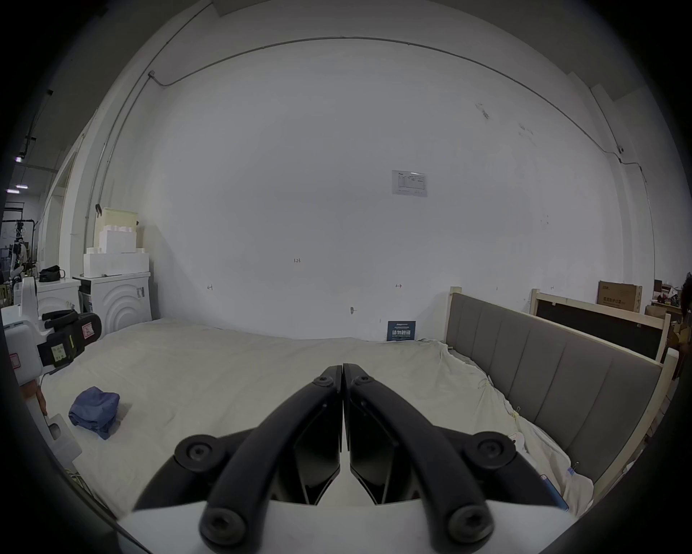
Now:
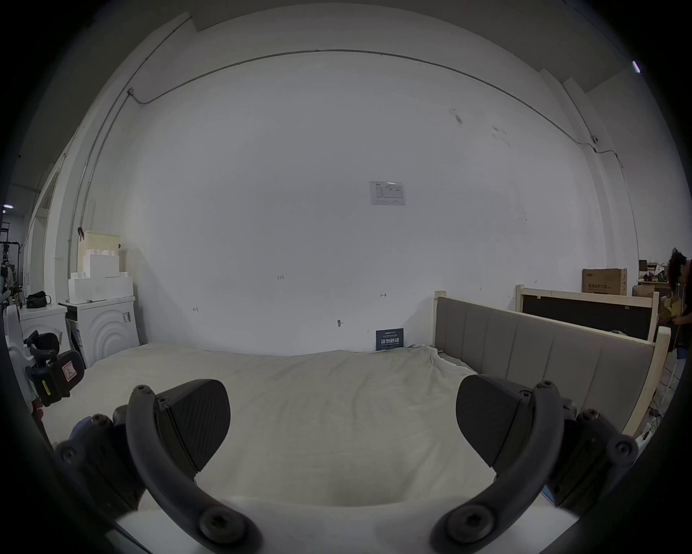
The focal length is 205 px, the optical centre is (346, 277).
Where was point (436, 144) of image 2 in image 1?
[461, 138]
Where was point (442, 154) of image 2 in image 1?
[467, 149]
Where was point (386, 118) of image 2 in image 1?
[411, 108]
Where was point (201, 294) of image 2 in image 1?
[217, 273]
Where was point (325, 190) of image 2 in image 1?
[347, 176]
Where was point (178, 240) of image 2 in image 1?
[197, 219]
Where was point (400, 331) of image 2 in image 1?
[412, 324]
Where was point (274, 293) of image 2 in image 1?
[290, 276]
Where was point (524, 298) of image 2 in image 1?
[539, 303]
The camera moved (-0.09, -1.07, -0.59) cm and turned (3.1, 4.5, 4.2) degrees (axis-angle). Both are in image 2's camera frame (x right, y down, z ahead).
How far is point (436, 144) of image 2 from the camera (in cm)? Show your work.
Same point in image 1: (461, 138)
Lens distortion: too large to triangulate
Depth ≈ 122.9 cm
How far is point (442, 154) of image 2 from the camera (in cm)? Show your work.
Same point in image 1: (467, 149)
Lens distortion: too large to triangulate
Depth ≈ 123.2 cm
